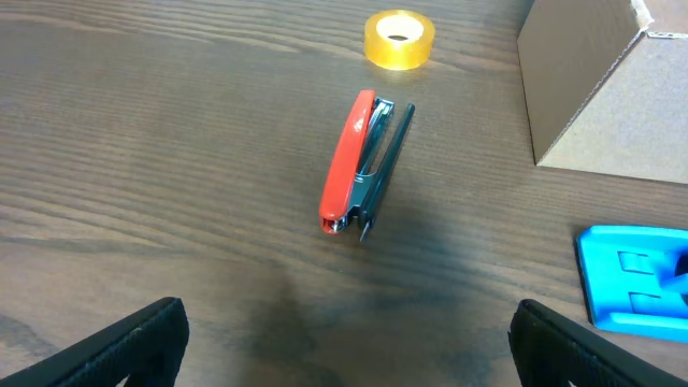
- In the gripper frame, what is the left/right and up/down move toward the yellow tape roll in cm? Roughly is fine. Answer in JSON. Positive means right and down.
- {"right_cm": 4, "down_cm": -7}
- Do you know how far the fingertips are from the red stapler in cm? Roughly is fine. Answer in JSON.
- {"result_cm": 11}
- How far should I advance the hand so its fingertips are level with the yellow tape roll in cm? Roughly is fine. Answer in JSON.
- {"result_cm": 24}
